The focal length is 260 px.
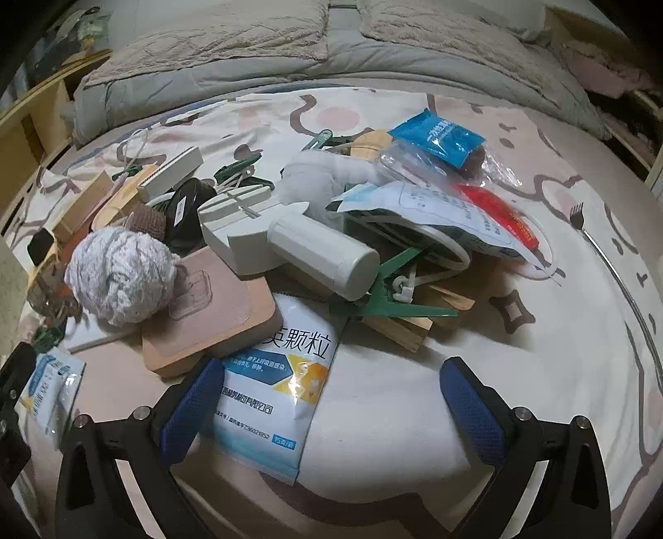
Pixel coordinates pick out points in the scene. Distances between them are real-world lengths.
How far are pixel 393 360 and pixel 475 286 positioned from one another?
51 mm

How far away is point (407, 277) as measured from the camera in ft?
0.305

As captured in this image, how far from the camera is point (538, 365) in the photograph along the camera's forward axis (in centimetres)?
9.8

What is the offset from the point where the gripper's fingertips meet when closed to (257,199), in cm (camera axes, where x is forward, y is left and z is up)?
(0.4, 4.3, 8.5)

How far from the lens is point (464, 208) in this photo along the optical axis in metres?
0.096

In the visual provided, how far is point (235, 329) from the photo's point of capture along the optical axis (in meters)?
0.101

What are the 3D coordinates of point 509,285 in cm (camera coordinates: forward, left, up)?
(12.6, -10.5, 0.0)

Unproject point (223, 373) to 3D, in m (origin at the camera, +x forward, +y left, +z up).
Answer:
(0.098, 0.047, -0.038)

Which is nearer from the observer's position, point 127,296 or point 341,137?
point 127,296

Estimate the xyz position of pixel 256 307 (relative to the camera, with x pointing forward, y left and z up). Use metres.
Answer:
(0.106, 0.033, -0.009)

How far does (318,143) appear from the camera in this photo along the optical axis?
169 mm

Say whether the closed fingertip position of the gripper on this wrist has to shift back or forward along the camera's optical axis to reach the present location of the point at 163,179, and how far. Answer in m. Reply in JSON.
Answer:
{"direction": "forward", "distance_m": 0.035}

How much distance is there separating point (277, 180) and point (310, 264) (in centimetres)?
11.8

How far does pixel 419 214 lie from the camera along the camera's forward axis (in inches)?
3.31

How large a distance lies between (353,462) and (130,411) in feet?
0.361

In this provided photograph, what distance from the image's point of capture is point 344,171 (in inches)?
5.14

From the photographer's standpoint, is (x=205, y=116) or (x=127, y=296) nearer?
(x=127, y=296)

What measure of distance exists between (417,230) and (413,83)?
612mm

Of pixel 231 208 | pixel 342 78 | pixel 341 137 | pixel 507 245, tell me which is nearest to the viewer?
pixel 507 245

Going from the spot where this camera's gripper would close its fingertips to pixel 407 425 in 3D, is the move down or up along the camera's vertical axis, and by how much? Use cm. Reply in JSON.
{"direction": "down", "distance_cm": 2.0}

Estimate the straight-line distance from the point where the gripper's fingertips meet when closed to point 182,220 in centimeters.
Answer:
11.8

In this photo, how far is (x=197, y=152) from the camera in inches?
7.30

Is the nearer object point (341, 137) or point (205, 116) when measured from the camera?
point (341, 137)

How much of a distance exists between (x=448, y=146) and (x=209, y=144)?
0.217 metres

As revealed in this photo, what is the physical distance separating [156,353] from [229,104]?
0.291m

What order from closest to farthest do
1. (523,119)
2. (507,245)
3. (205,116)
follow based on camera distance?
1. (507,245)
2. (205,116)
3. (523,119)

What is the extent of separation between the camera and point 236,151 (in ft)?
0.664
